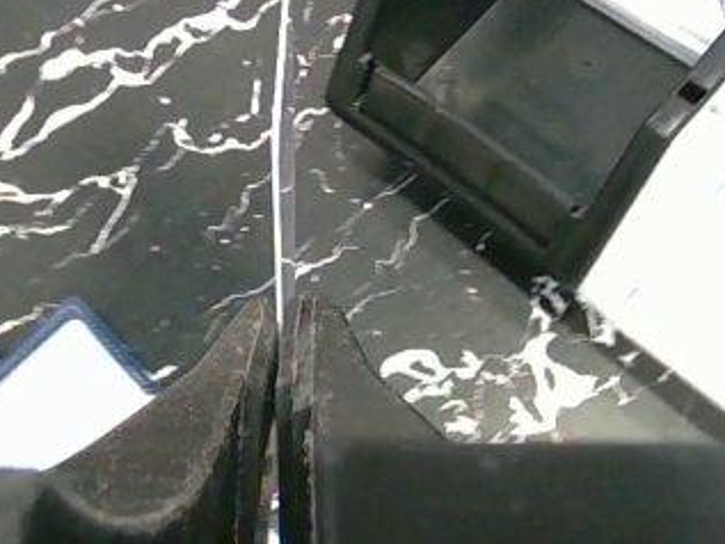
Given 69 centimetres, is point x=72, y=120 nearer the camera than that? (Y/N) Y
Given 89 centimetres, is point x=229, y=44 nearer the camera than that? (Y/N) Y
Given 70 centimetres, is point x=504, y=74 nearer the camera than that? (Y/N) Y
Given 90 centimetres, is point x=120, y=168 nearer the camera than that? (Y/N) Y
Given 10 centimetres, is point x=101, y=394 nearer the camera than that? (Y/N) N
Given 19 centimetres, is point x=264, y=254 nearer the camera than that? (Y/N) N
